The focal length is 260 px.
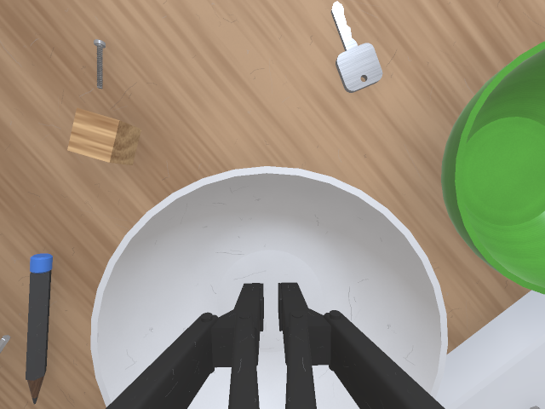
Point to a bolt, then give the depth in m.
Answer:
(100, 60), 0.150 m

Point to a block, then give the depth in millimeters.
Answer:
(103, 138), 135 millimeters

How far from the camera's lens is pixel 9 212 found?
161 millimetres

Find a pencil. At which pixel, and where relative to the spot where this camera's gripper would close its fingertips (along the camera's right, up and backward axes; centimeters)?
(38, 321), offset (-14.2, -2.1, -1.8)

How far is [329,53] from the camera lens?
15.4cm

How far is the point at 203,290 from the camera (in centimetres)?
16.1

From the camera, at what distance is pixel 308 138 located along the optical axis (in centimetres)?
15.8

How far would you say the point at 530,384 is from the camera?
0.169 metres

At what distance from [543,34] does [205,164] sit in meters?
0.215

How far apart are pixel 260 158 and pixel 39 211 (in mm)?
141

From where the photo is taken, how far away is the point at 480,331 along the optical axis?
167 millimetres

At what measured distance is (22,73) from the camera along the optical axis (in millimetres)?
154

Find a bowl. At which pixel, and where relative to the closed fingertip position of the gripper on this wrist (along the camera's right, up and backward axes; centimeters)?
(269, 247), offset (-0.1, 2.4, -1.9)

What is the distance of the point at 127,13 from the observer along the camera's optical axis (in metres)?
0.151

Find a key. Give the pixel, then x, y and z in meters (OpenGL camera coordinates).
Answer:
(354, 57), at (0.048, 0.085, -0.150)

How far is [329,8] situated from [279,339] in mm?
203

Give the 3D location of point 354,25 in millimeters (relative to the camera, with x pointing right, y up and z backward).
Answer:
(48, 105, -152)

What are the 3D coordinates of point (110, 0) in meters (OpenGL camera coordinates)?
(-0.094, 0.119, -0.151)

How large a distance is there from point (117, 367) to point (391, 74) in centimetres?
21.7
